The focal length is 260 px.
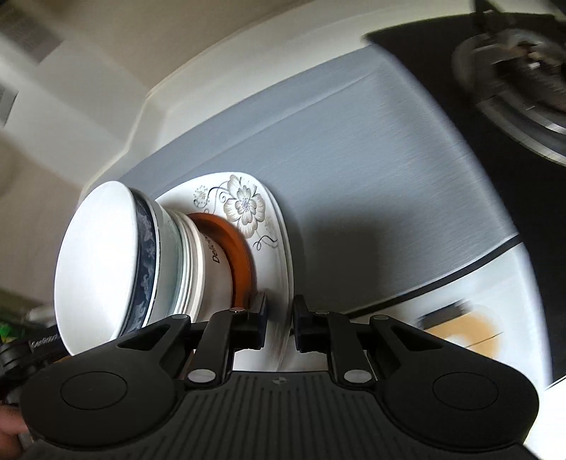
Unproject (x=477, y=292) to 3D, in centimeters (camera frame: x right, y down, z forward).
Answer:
(12.2, 3.4, 13.0)

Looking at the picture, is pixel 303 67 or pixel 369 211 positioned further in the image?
pixel 303 67

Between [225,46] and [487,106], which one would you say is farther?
[225,46]

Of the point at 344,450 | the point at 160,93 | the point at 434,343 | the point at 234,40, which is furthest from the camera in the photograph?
the point at 160,93

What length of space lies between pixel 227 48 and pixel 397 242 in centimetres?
39.1

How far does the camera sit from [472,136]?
165 mm

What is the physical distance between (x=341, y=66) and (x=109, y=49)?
388mm

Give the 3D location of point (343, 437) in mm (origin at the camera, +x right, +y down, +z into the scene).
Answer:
(11, 37, 38)

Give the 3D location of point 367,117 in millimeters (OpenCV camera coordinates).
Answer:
(78, -111, 216)

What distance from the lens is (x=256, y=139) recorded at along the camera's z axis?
0.893 feet

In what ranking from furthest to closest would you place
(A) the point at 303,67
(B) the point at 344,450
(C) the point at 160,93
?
1. (C) the point at 160,93
2. (A) the point at 303,67
3. (B) the point at 344,450

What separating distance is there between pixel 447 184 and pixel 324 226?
0.10 m

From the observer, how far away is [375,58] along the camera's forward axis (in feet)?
0.77

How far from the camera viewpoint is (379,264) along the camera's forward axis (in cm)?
17.3

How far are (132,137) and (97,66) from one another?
0.521 feet

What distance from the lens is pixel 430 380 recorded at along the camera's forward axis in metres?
0.05

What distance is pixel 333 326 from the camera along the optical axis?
0.281 ft

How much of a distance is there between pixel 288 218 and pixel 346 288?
0.08 metres

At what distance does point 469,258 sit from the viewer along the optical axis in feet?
0.46

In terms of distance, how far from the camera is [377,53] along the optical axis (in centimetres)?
23.5

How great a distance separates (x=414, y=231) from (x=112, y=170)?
17.16 inches

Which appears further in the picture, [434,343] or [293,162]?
[293,162]

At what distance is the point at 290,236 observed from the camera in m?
0.21
